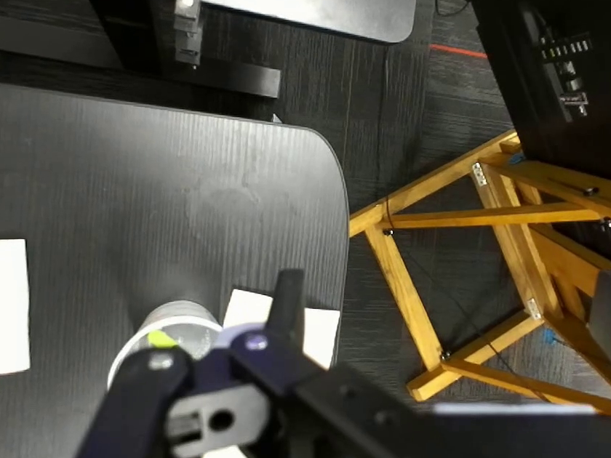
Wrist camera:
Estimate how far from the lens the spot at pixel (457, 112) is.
58.9in
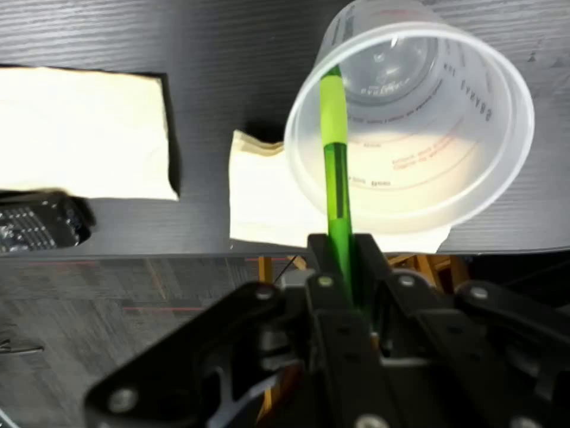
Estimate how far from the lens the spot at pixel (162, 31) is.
10.6in
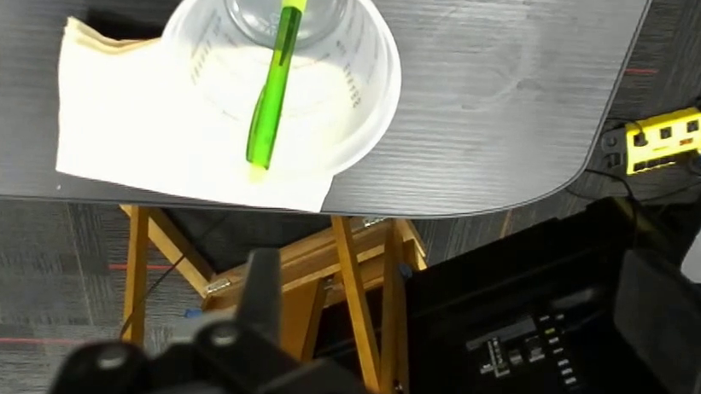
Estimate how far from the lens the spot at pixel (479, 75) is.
14.4in
